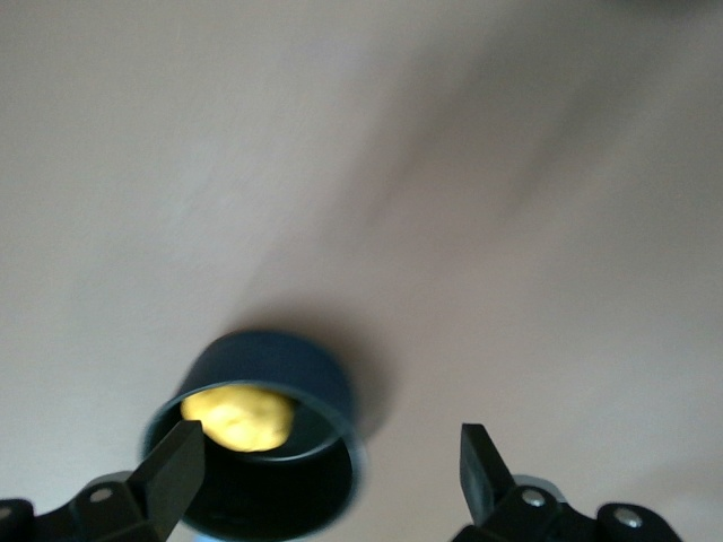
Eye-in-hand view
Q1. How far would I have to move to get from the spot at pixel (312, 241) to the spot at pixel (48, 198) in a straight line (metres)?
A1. It comes to 0.205m.

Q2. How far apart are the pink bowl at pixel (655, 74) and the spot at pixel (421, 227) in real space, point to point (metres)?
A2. I don't see any pink bowl in this image.

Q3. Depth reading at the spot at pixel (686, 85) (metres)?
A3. Approximately 0.300m.

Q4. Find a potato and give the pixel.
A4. (237, 416)

